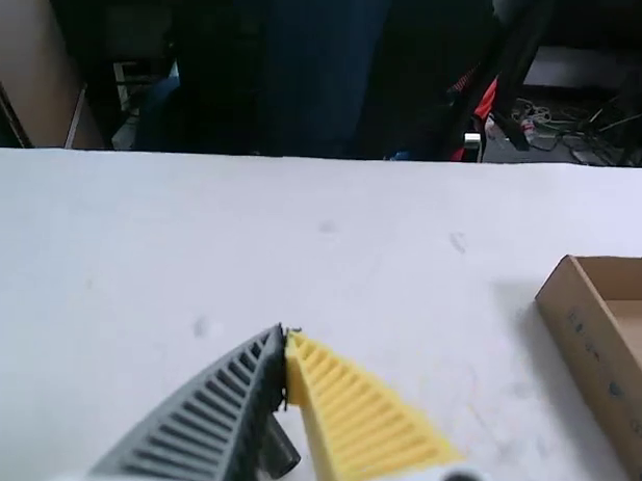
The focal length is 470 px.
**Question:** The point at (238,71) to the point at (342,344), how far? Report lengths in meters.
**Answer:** about 0.344 meters

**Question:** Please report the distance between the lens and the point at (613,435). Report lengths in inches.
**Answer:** about 11.3 inches

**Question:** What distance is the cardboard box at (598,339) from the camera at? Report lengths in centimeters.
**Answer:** about 30.1 centimeters

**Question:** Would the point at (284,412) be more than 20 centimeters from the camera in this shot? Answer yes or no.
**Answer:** yes

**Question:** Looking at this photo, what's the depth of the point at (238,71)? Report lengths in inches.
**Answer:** about 20.4 inches

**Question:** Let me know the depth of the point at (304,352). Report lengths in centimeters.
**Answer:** about 12.0 centimeters

